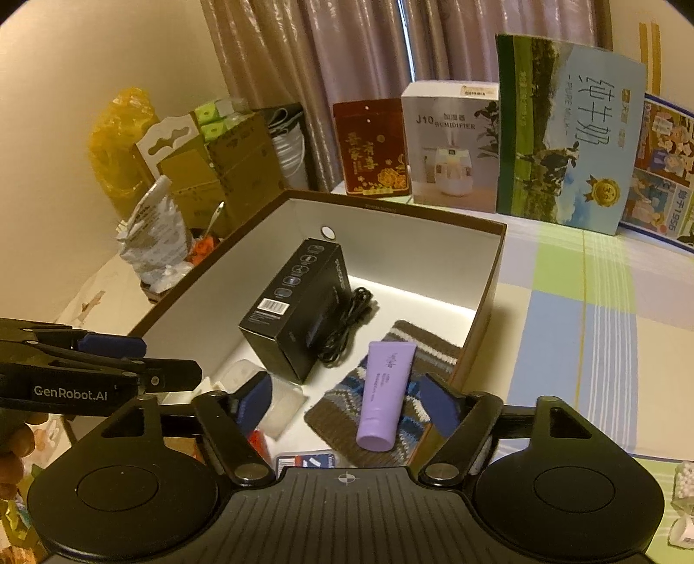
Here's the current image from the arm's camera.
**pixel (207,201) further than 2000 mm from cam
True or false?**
False

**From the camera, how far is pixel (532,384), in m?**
0.263

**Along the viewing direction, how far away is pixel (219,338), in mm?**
332

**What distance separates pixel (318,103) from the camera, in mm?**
1298

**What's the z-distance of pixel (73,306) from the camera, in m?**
1.079

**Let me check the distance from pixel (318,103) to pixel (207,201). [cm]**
73.0

